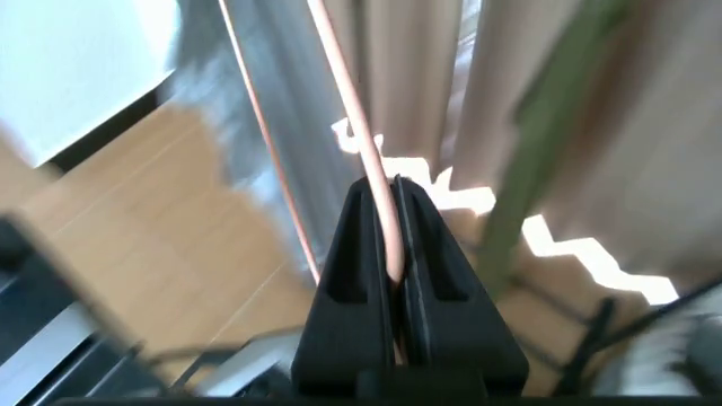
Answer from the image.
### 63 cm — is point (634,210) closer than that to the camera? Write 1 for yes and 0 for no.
0

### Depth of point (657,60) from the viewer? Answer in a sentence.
In camera coordinates, point (657,60) has a depth of 63.4 cm.

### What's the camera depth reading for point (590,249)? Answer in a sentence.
The camera is separated from point (590,249) by 106.0 cm.

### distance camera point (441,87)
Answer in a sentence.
The estimated depth of point (441,87) from the camera is 93.5 cm.

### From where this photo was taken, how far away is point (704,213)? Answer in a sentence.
In this image, the depth of point (704,213) is roughly 78.2 cm.

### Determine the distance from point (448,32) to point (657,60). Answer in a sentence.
The real-world distance between point (448,32) and point (657,60) is approximately 39.3 cm.

